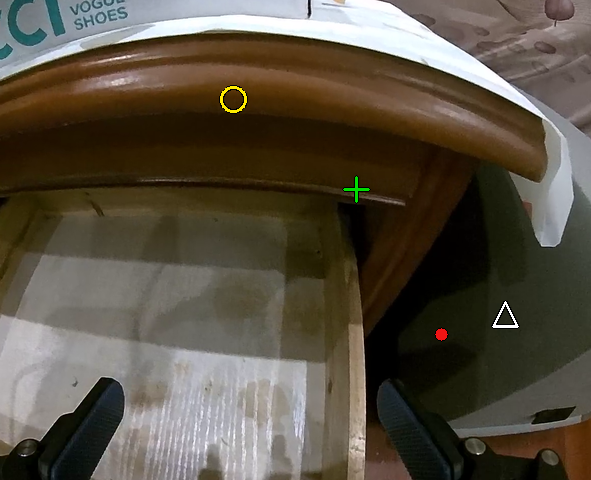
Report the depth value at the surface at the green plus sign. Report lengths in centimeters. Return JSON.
{"result_cm": 16.5}
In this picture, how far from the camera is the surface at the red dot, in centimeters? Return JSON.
{"result_cm": 31.2}
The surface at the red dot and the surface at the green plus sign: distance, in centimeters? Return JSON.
{"result_cm": 23.5}
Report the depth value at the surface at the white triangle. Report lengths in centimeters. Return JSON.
{"result_cm": 21.4}
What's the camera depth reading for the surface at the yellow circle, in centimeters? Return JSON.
{"result_cm": 9.3}
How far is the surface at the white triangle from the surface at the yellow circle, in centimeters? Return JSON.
{"result_cm": 25.0}
